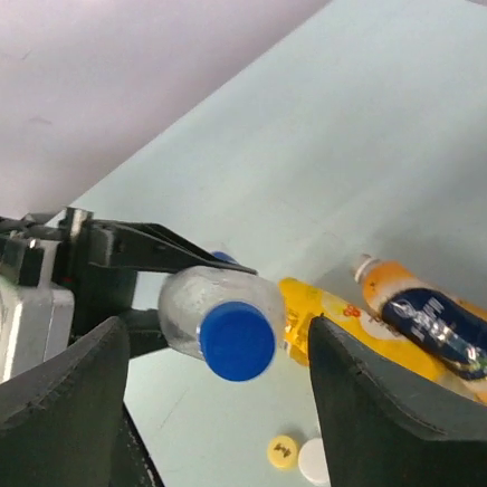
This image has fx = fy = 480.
Q: Moving the dark-blue label horizontally to reach the blue cap seen at (236, 334): right or left?
A: left
Q: In terms of distance from the camera, is the blue cap seen at (236, 334) closer or farther than the yellow bottle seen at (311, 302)?
A: closer
Q: From the camera's view, is the yellow bottle to the right of my hand?
A: Yes
